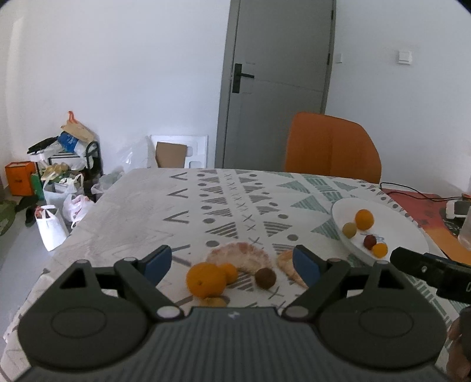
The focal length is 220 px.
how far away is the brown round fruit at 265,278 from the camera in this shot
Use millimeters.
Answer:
237
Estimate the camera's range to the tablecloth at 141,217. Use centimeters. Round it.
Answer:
34
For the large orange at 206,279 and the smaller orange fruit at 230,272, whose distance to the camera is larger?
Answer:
smaller orange fruit
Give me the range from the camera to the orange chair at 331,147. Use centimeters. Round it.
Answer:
84
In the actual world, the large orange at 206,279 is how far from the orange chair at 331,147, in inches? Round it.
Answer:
32
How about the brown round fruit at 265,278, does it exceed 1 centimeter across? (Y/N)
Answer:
Y
